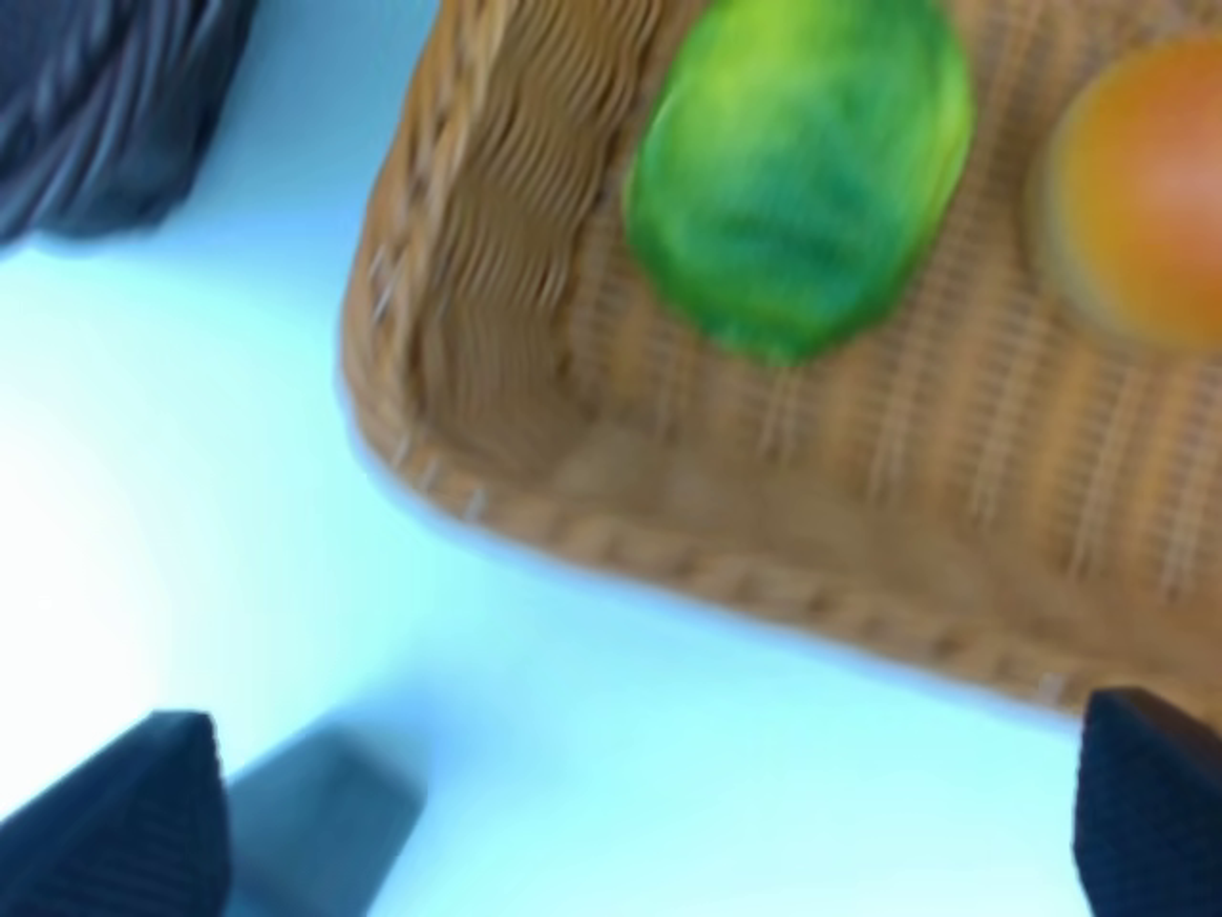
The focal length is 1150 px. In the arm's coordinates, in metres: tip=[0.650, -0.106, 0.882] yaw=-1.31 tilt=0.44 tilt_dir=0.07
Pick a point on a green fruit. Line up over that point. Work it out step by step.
Green fruit: pixel (795, 172)
Spot straight below the gripper: (568, 618)
Error right in the picture ≈ 0.040 m
Error up in the picture ≈ 0.090 m
Picture right, in the arm's axes = (cos(yaw), sin(yaw)) = (cos(-1.31), sin(-1.31)) = (0.258, -0.966)
Picture up, in the arm's axes = (-sin(yaw), cos(yaw)) = (0.966, 0.258)
Move = error right × picture right + error up × picture up = 0.040 × (0.258, -0.966) + 0.090 × (0.966, 0.258) = (0.097, -0.015) m
Goal = tip + move = (0.650, -0.106) + (0.097, -0.015) = (0.747, -0.121) m
Length of the move = √(0.097² + (-0.015)²) = 0.098 m
Lined up before the move (within 0.02 m)? 0.098 ≥ 0.02, so no
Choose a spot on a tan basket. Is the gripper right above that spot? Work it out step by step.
Tan basket: pixel (978, 497)
Spot straight below the gripper: (568, 618)
Error right in the picture ≈ 0.095 m
Error up in the picture ≈ 0.029 m
Picture right, in the arm's axes = (cos(yaw), sin(yaw)) = (cos(-1.31), sin(-1.31)) = (0.258, -0.966)
Picture up, in the arm's axes = (-sin(yaw), cos(yaw)) = (0.966, 0.258)
Move = error right × picture right + error up × picture up = 0.095 × (0.258, -0.966) + 0.029 × (0.966, 0.258) = (0.053, -0.084) m
Goal = tip + move = (0.650, -0.106) + (0.053, -0.084) = (0.703, -0.190) m
Length of the move = √(0.053² + (-0.084)²) = 0.099 m
Lined up (within 0.02 m)? 0.099 ≥ 0.02, so no
